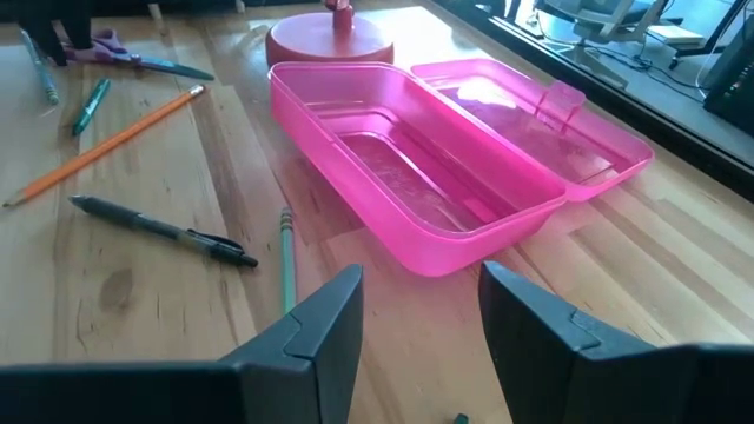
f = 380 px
which way to nudge the arm for the black pen, left or right
Should be left.
Can you tell which is nearer the fingertips, the green pencil at (x=288, y=259) or the orange pencil at (x=106, y=144)?
Closer one's the green pencil.
Robot self-check: advance 23cm in gripper direction; still short of the black pen? Return a boolean.
false
